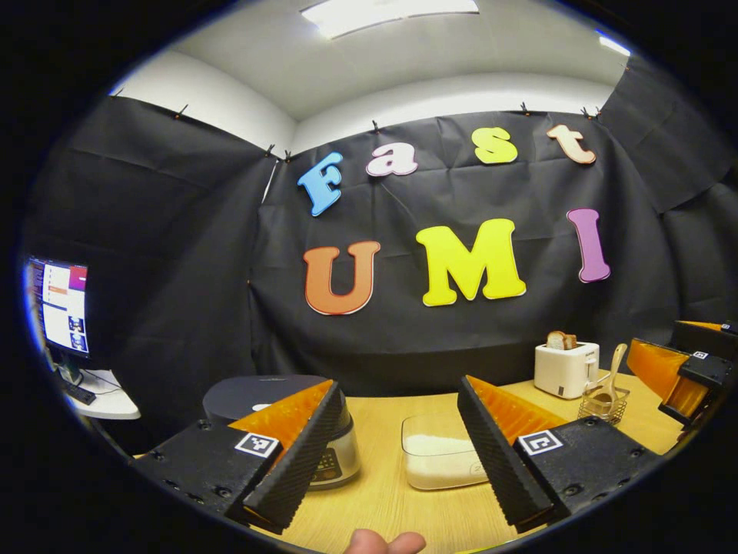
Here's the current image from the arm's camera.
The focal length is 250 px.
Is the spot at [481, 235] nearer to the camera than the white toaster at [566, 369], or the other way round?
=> The white toaster at [566, 369]
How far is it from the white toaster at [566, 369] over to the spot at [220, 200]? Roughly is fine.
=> 142 centimetres
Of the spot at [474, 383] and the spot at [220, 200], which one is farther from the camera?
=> The spot at [220, 200]
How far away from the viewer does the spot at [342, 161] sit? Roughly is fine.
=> 103 centimetres
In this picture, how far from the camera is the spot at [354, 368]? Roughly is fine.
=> 78 centimetres
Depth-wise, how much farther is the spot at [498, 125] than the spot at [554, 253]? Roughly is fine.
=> 15 centimetres
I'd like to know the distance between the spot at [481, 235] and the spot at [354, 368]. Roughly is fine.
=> 65 centimetres
